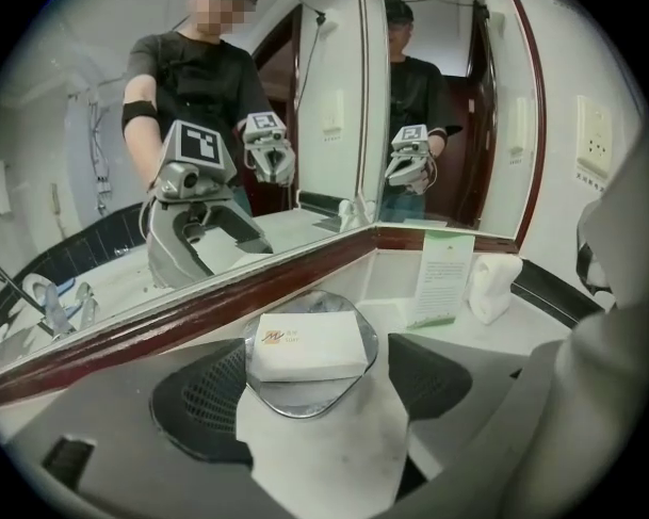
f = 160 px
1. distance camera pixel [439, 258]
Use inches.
7.7 in
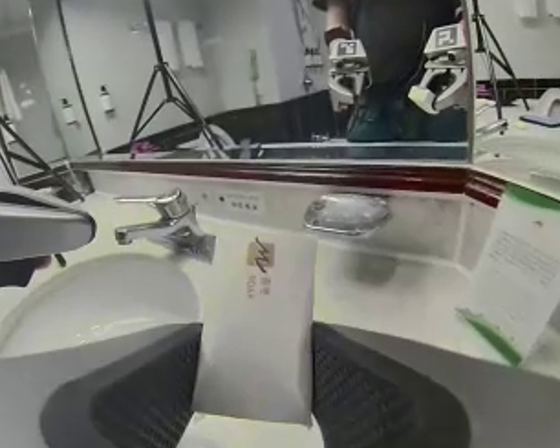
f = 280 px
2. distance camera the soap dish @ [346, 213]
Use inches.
13.9 in
